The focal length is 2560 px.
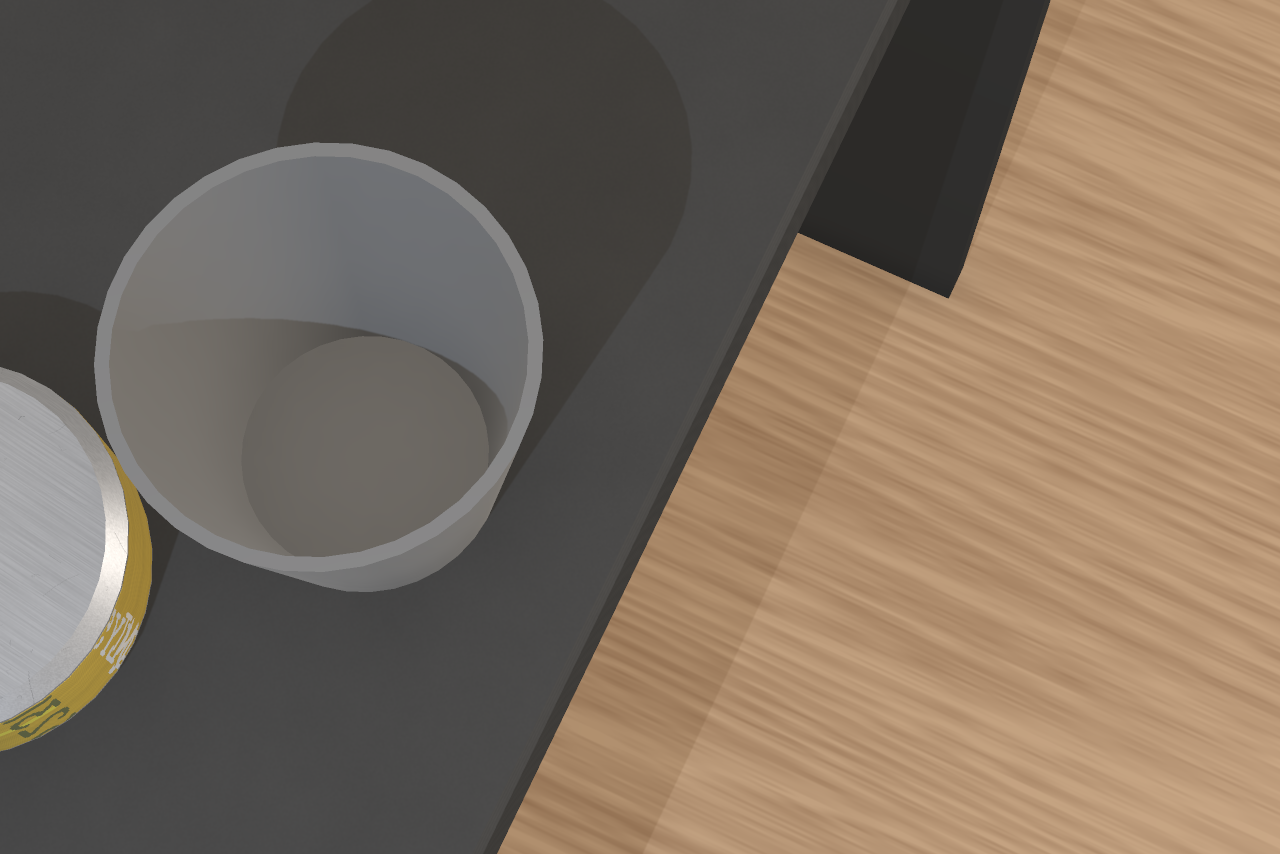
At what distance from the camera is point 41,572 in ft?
1.81

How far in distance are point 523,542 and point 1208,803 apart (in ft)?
2.79

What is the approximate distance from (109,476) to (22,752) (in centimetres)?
6.9

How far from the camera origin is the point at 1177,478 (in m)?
1.40

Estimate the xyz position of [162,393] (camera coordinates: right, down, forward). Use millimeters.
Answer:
(-101, -7, 542)

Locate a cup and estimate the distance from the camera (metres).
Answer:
(322, 364), 0.596 metres

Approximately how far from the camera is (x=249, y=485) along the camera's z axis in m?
0.59

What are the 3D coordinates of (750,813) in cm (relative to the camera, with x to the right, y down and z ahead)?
(5.9, 20.5, 135.5)

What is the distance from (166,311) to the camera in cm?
53.8

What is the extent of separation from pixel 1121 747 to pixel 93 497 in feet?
2.96

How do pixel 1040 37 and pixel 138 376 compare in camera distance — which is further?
pixel 1040 37

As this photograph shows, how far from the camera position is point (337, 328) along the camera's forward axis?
0.59 metres

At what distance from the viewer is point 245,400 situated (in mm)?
588

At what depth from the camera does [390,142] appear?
0.61 meters

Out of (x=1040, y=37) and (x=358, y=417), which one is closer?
(x=358, y=417)

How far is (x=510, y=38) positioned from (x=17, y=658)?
7.55 inches

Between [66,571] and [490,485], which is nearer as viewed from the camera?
[490,485]

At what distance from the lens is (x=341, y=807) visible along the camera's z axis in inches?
22.54
